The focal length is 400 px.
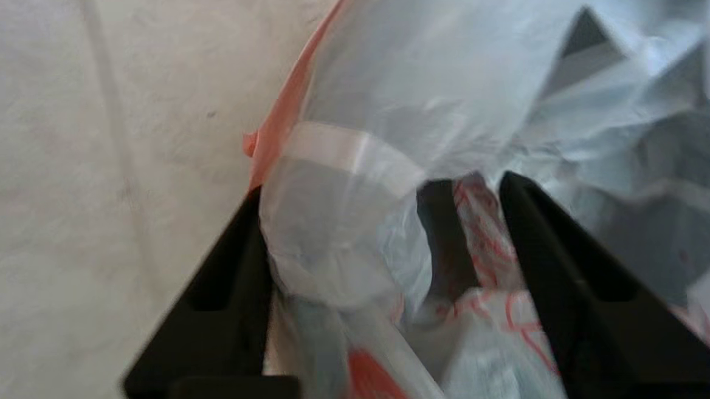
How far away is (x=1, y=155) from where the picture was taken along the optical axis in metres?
0.340

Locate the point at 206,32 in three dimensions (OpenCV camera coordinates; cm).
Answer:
(-14.4, -16.1, 38.5)

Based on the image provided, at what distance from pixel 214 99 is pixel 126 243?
0.510 feet

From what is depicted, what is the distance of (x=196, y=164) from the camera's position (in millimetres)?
367

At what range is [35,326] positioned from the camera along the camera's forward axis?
34.6 centimetres

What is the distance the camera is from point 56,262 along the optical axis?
0.352m

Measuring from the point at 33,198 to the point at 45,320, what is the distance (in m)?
0.109

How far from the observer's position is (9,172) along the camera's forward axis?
341mm

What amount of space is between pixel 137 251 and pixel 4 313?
0.117m

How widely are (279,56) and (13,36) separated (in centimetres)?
22.3

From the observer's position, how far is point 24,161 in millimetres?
345

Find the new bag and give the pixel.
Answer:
[343,225]

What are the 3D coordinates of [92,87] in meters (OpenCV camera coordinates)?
(-0.238, -0.101, 0.360)

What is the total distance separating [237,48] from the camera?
1.268 ft

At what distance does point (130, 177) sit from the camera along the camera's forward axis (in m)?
0.366
